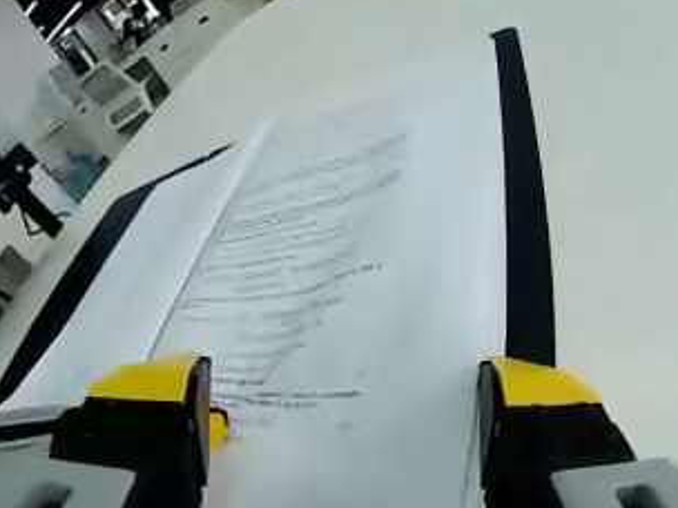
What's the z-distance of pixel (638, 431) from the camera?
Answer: 4.1 in
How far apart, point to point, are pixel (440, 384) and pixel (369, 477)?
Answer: 1.4 in
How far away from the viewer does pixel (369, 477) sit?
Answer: 5.0 in
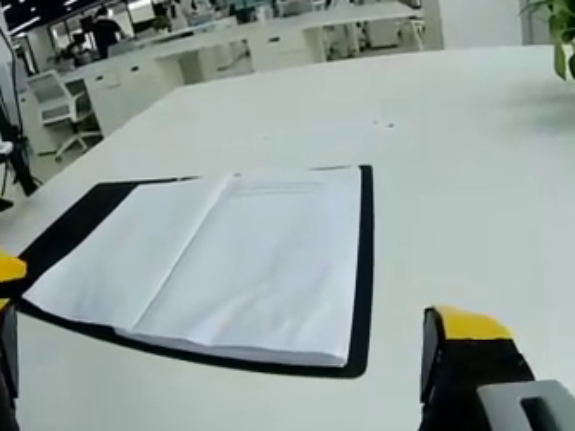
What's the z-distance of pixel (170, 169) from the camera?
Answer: 24.2 in
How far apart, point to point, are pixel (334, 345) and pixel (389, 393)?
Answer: 2.3 in
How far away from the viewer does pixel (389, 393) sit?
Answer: 9.3 in
